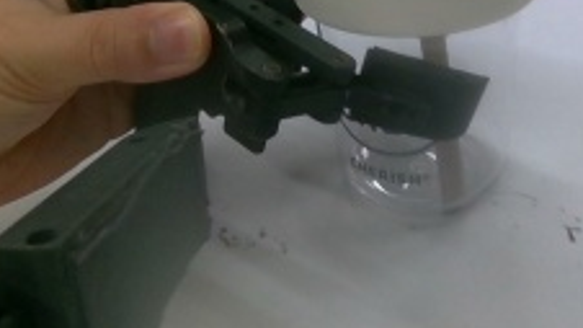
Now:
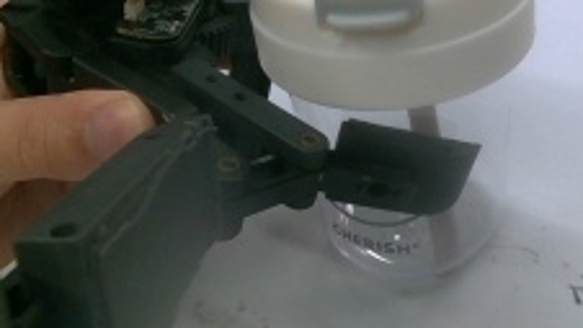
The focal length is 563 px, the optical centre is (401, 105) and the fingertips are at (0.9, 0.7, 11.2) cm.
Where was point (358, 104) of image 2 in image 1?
[382, 30]
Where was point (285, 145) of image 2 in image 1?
[319, 62]
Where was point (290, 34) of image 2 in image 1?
out of view
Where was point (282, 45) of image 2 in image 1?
out of view
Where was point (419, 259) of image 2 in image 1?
[426, 196]
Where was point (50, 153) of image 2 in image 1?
[118, 55]
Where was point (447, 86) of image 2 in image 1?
[460, 17]
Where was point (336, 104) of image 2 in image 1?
[362, 30]
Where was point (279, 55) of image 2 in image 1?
out of view
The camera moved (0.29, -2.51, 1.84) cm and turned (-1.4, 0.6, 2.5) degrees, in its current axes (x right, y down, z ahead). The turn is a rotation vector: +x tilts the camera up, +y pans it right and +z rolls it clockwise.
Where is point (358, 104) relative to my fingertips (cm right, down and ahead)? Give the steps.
In image 1: (382, 30)
Lens distortion: small
Corrected for the turn = (382, 30) rotated by (1.4, -0.6, -2.5) degrees = (372, 17)
Shift in y = 17 - 104 = -87 px
Pixels from centre = 17 - 105 = -88 px
Depth = (focal length * move down - pixels from centre * move ahead) / shift = (563 * (-2.51) - (-88) * 1.84) / (-87) = (-1413.13 - (-161.92)) / (-87) = -1251.21 / (-87) = 14.4 cm
Right of the camera = (x - centre x) * depth / focal length = (358 - 401) * 14.4 / 563 = -1.1 cm
Down from the camera = (y - centre y) * depth / focal length = (104 - 105) * 14.4 / 563 = 0.0 cm
Offset = (right, down, depth) - fingertips = (-1.1, 0.0, 14.4) - (0.9, 0.7, 11.2) = (-2.0, -0.7, 3.2) cm
Between the fingers? no
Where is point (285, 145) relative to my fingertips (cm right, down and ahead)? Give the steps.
In image 1: (319, 62)
Lens distortion: small
Corrected for the turn = (319, 62) rotated by (1.4, -0.6, -2.5) degrees = (311, 52)
Shift in y = 52 - 145 = -93 px
Pixels from centre = 52 - 105 = -53 px
Depth = (focal length * move down - pixels from centre * move ahead) / shift = (563 * (-2.51) - (-53) * 1.84) / (-93) = (-1413.13 - (-97.52)) / (-93) = -1315.61 / (-93) = 14.1 cm
Right of the camera = (x - centre x) * depth / focal length = (285 - 401) * 14.1 / 563 = -2.9 cm
Down from the camera = (y - centre y) * depth / focal length = (145 - 105) * 14.1 / 563 = 1.0 cm
Offset = (right, down, depth) - fingertips = (-2.9, 1.0, 14.1) - (0.9, 0.7, 11.2) = (-3.8, 0.3, 2.9) cm
Between the fingers? no
